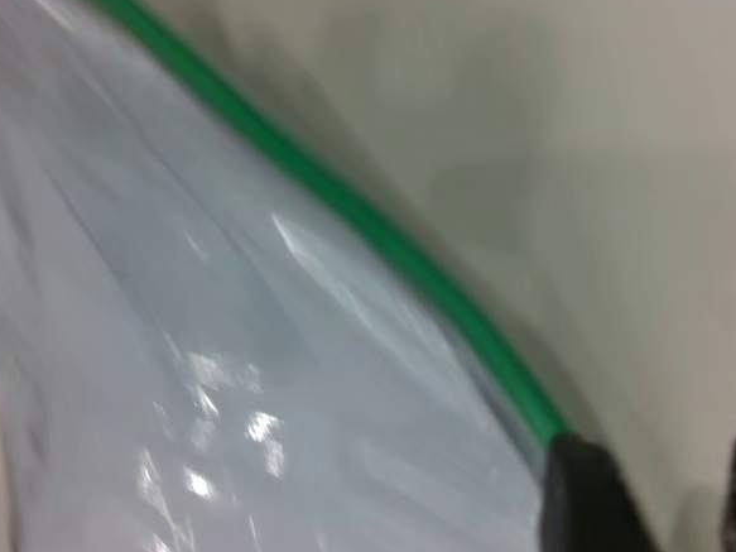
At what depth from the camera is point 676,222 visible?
0.711ft

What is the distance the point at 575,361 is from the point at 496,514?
0.05 m

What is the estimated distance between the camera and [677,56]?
229 millimetres

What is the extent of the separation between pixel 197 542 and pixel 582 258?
15.2 centimetres

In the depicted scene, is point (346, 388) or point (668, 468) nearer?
point (668, 468)

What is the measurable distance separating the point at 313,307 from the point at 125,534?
0.334 ft

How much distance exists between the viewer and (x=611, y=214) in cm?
22.6

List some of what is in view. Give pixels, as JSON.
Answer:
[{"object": "zipper", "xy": [340, 195]}]

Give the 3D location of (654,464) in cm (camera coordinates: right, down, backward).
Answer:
(7.5, 4.9, -20.3)

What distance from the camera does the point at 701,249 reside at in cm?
21.2

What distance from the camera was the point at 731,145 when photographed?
215mm

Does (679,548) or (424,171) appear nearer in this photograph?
(679,548)

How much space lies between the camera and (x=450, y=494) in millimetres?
225

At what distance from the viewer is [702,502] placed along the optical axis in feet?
0.64

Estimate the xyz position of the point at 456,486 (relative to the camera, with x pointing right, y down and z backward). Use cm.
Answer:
(2.6, 6.1, -22.4)

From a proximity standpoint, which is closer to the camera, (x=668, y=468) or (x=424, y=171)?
(x=668, y=468)

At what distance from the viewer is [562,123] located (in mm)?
241
